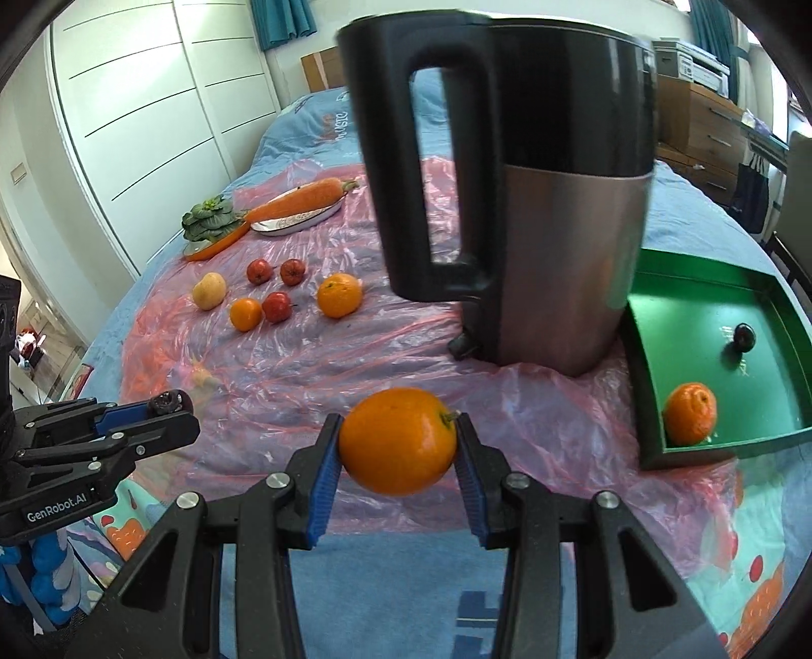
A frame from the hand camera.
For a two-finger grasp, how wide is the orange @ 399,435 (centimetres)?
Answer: ~4.0 cm.
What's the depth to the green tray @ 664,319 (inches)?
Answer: ~8.5 in.
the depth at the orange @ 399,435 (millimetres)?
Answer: ~94 mm.
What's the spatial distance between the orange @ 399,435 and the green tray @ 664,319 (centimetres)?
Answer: ~28.5 cm.
